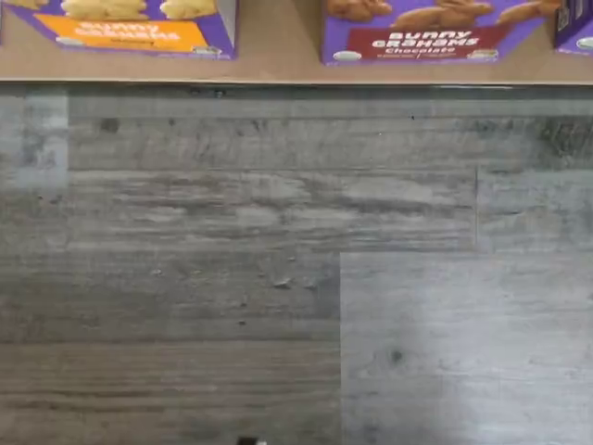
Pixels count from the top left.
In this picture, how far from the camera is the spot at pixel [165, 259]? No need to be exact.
approx. 51 cm

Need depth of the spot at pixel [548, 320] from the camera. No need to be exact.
approx. 51 cm

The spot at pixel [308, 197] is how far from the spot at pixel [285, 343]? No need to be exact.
approx. 14 cm

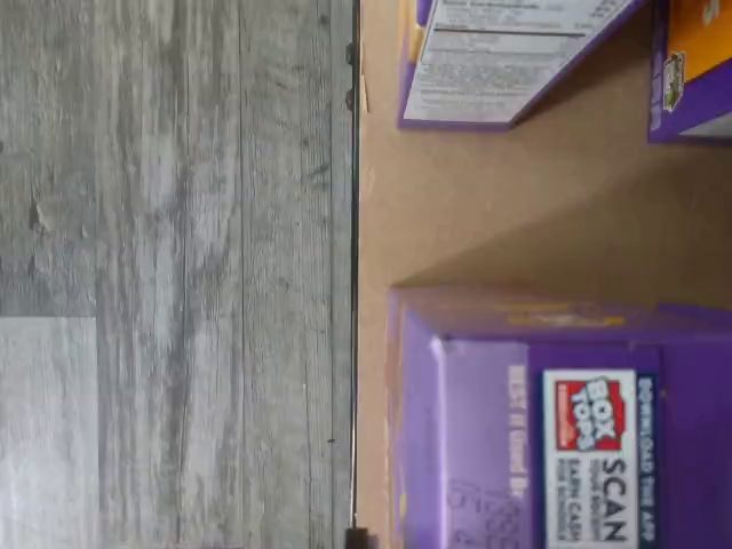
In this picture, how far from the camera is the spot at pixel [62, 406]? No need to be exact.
approx. 37 cm

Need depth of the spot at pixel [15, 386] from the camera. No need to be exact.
approx. 37 cm

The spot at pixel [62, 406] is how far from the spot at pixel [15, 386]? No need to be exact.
approx. 3 cm

